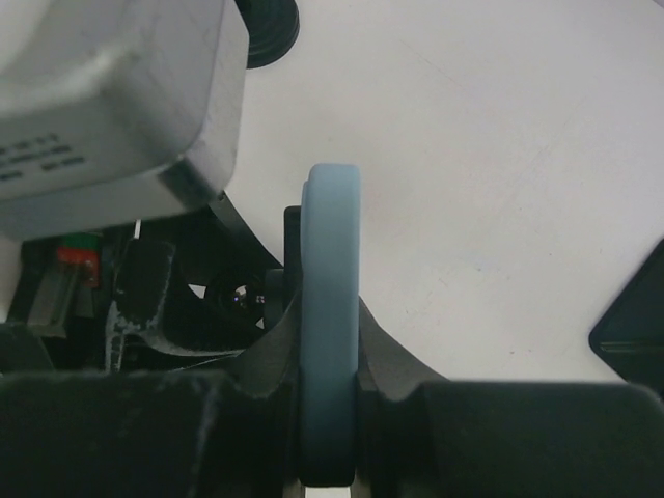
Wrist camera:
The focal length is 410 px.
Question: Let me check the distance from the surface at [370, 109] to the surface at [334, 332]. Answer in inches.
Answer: 14.0

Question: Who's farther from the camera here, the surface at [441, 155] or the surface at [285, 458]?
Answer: surface at [441, 155]

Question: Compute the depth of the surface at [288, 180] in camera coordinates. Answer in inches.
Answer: 14.9

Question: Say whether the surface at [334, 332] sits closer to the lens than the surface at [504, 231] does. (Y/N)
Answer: Y

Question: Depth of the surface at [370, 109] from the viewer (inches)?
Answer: 15.9

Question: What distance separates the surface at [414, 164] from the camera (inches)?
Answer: 15.4

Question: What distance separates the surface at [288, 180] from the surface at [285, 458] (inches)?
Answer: 12.9

